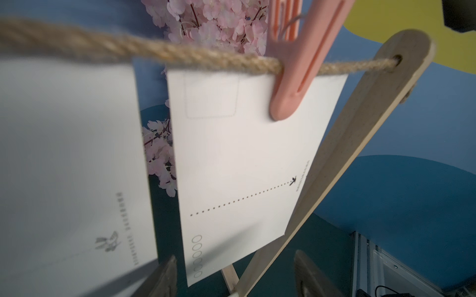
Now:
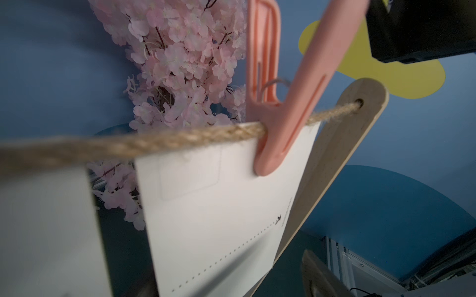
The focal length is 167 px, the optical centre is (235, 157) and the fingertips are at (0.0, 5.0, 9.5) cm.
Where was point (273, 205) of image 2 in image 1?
[289, 162]
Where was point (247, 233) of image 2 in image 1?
[262, 182]
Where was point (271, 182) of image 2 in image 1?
[286, 132]
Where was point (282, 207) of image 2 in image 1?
[298, 168]
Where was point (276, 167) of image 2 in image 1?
[292, 112]
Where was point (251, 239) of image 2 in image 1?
[264, 192]
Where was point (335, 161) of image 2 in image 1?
[363, 127]
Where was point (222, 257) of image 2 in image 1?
[235, 200]
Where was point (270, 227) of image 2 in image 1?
[283, 185]
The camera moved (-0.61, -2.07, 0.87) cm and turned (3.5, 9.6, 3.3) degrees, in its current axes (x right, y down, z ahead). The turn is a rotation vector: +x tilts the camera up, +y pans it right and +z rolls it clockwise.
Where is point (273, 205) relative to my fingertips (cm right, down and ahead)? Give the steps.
Match in image 1: (289, 162)
Lens distortion: small
With the camera's turn undone = (289, 162) rotated by (-3.5, -9.6, -3.3) degrees = (260, 170)
Disparity in y = 170 − 205 = -35 px
Pixels from centre = 170 − 157 = 13 px
Depth = (focal length × move down − pixels from centre × move ahead) ÷ disparity = (167 × (-2.07) − 13 × 0.87) ÷ (-35) = (-345.69 − 11.31) ÷ (-35) = -357 ÷ (-35) = 10.2 cm
Right of the camera ≈ 2.3 cm
Down from the camera ≈ 2.7 cm
Offset = (right, down, depth) − fingertips = (2.3, 2.7, 10.2) − (0.0, 5.0, 9.5) = (2.3, -2.3, 0.7) cm
Between the fingers? no
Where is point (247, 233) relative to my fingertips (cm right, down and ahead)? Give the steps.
Match in image 1: (262, 182)
Lens distortion: small, but non-square pixels can throw off triangulation
Depth by eye ≈ 9.7 cm
Right of the camera ≈ 0.7 cm
Down from the camera ≈ 4.1 cm
Offset = (right, down, depth) − fingertips = (0.7, 4.1, 9.7) − (0.0, 5.0, 9.5) = (0.7, -0.9, 0.2) cm
Between the fingers? maybe
